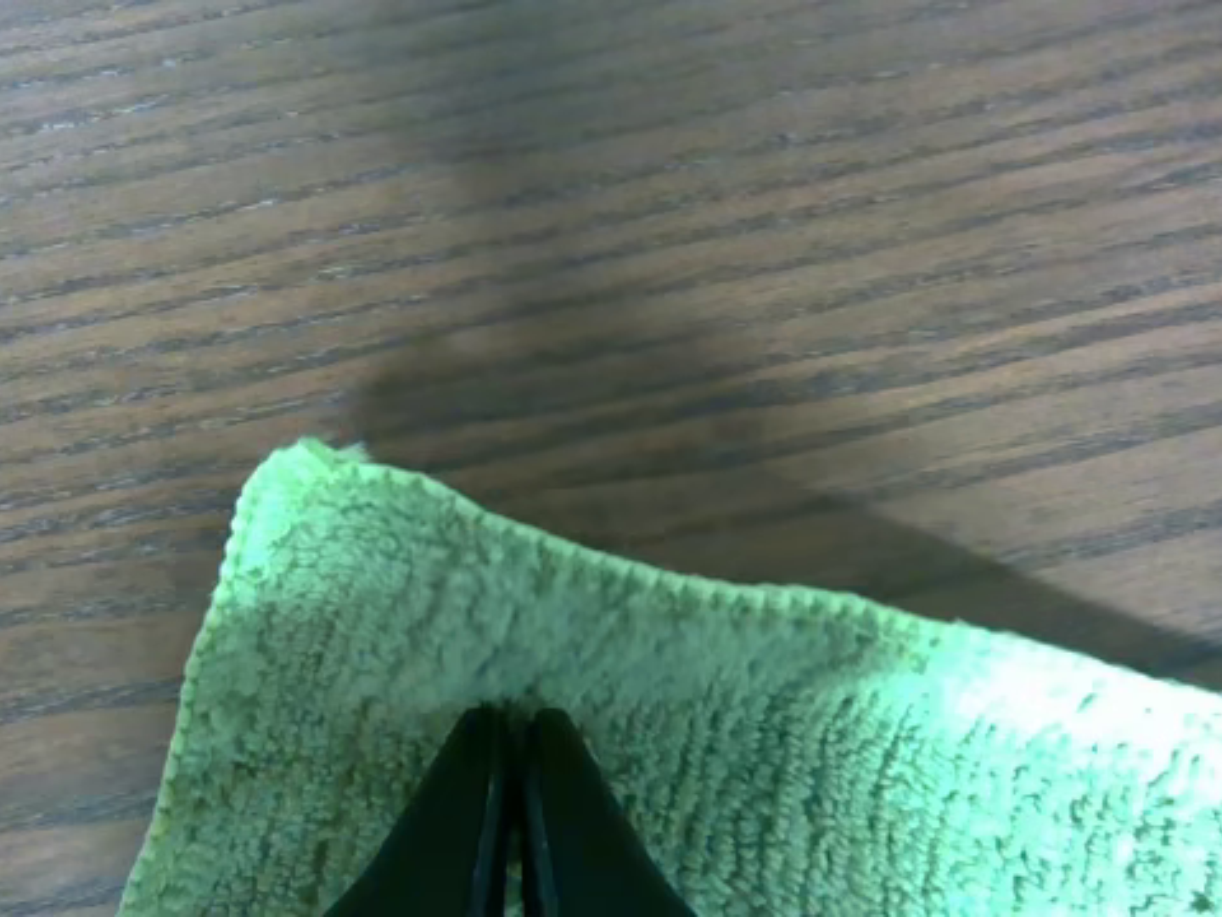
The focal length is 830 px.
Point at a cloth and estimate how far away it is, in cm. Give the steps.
Pixel: (877, 762)
Edge pixels: (187, 680), (1149, 680)
Size in the image = 1149 - 187 = 962 px
Physical size ≈ 11.1 cm
Distance = focal length · physical size / size in the image = 830 · 11.1 / 962 = 9.6 cm
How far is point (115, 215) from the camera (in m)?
0.12
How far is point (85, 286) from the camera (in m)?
0.11
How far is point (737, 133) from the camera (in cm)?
11.6
